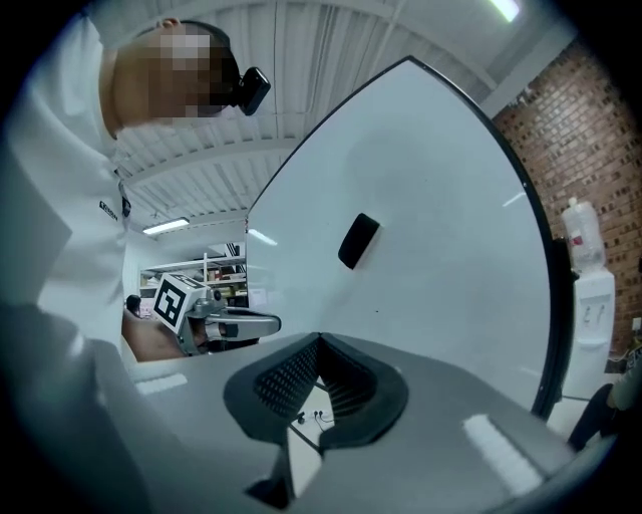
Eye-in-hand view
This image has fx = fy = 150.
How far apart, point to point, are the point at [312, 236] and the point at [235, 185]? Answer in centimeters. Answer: 284.1 cm
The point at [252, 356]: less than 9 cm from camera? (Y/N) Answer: Y
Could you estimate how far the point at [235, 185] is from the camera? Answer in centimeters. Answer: 243.7 cm
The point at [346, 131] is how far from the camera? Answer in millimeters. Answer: 369 mm
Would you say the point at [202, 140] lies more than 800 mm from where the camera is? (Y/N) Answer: Y
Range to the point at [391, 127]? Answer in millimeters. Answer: 269 mm
